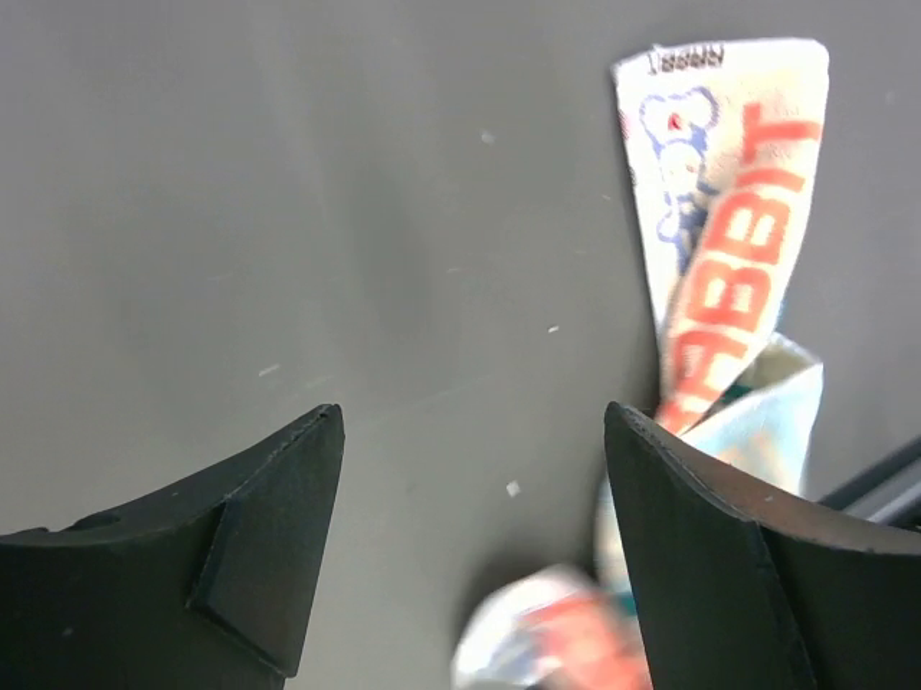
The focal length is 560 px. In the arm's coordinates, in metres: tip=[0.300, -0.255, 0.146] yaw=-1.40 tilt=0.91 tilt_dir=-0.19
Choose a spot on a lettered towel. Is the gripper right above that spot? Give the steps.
Lettered towel: pixel (721, 118)
Going straight down, the gripper lands at: (363, 375)
Error right in the image ≈ 0.203 m
Error up in the image ≈ 0.142 m
Image right, in the arm's axes = (cos(yaw), sin(yaw)) = (cos(-1.40), sin(-1.40)) = (0.170, -0.985)
Image up, in the arm's axes = (-sin(yaw), cos(yaw)) = (0.985, 0.170)
Move = error right * image right + error up * image up = 0.203 * (0.170, -0.985) + 0.142 * (0.985, 0.170) = (0.174, -0.176) m
Goal = tip + move = (0.300, -0.255) + (0.174, -0.176) = (0.474, -0.431) m
Length of the move = sqrt(0.174^2 + (-0.176)^2) = 0.247 m
Lined up (within 0.02 m)? 0.247 >= 0.02, so no
